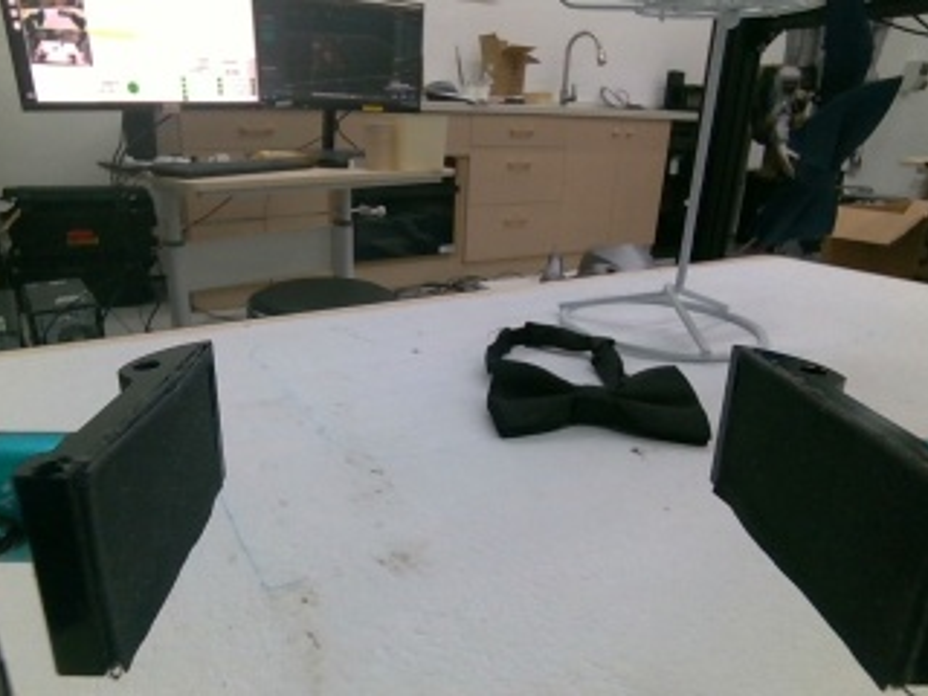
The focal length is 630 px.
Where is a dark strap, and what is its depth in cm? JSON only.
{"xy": [642, 404], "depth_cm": 29.2}
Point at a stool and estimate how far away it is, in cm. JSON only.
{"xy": [297, 297], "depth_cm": 130.0}
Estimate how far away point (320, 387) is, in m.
0.339
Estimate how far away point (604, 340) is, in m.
0.378
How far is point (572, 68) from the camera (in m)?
3.182
